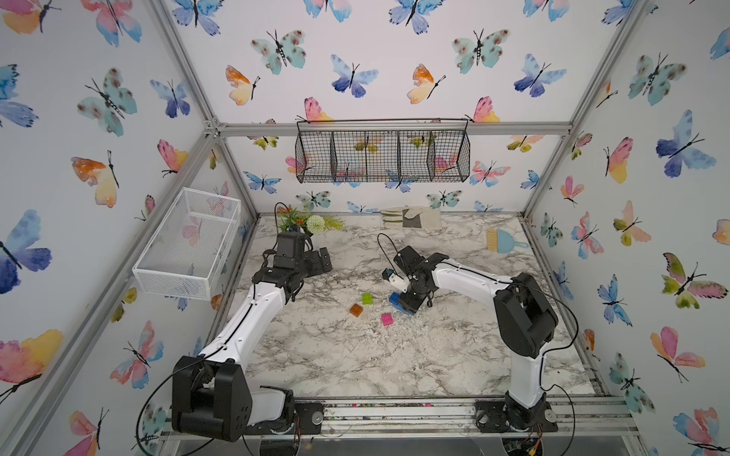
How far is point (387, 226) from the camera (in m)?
1.187
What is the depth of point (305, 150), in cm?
99.4
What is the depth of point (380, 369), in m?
0.837
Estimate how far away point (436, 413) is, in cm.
76.7
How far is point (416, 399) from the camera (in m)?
0.795
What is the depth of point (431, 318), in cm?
94.0
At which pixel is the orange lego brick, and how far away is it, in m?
(356, 310), 0.943 m
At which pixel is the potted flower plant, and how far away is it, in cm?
(310, 224), 97.6 cm
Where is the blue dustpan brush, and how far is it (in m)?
(498, 241), 1.140 m
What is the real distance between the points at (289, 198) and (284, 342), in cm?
59.6
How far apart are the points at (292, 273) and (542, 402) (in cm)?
63.9
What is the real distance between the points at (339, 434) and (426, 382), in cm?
26.7
